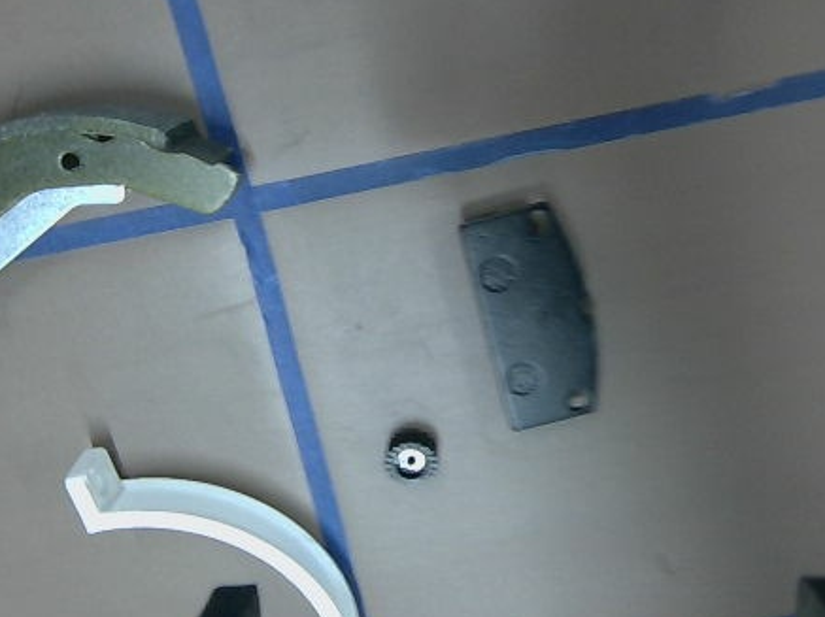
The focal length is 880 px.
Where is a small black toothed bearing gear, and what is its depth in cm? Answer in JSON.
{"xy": [414, 459], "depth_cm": 35.9}
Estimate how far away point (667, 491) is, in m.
0.37
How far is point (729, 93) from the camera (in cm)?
31.7
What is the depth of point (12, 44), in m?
0.31
